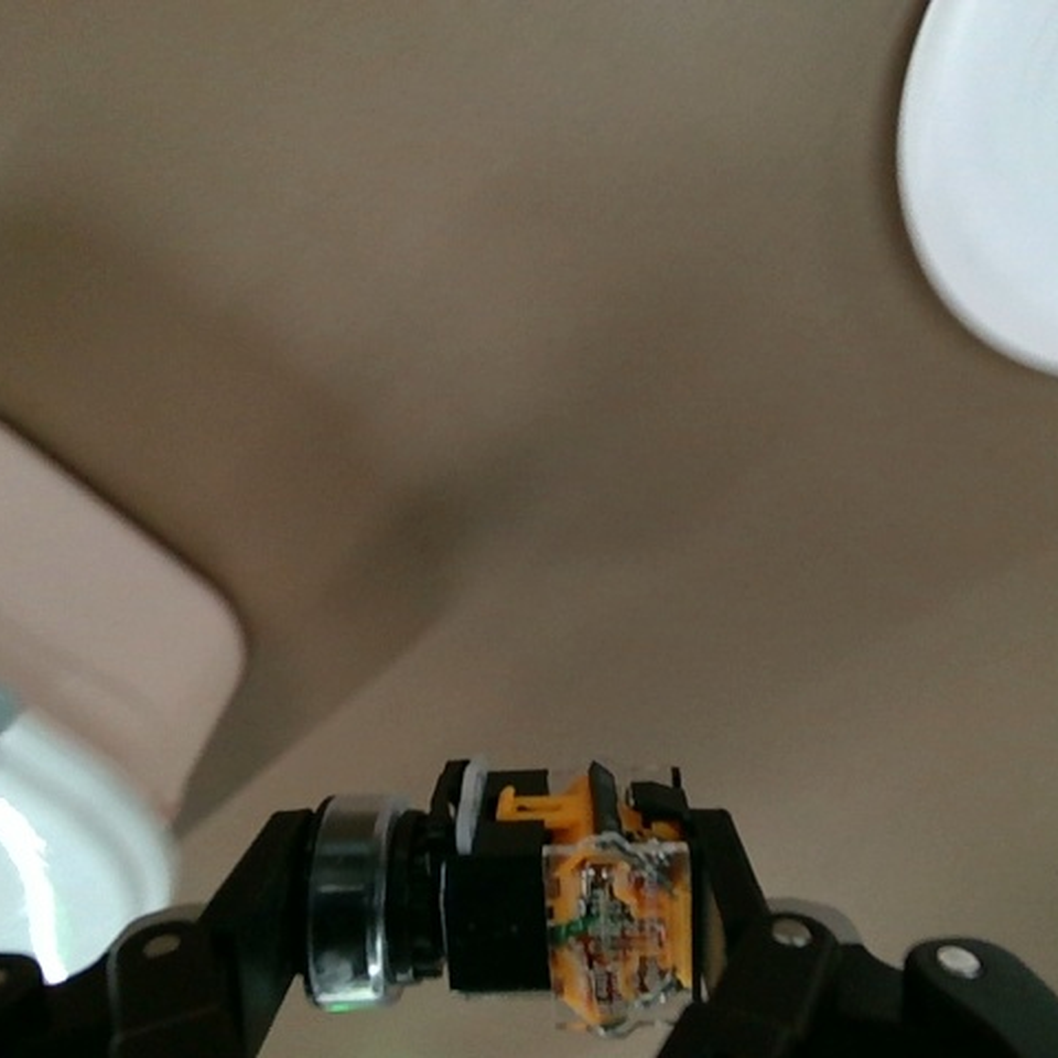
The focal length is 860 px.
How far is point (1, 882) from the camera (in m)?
0.288
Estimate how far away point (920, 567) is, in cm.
37.1
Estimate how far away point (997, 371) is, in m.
0.325
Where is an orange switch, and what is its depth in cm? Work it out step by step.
Location: (574, 904)
Edge pixels: (547, 915), (688, 870)
Apparent span = √((688 - 547)² + (915 - 870)²) = 148 px
Real span ≈ 2.3 cm
Distance = focal length × real span / apparent span = 860 × 2.3 / 148 = 13.4 cm
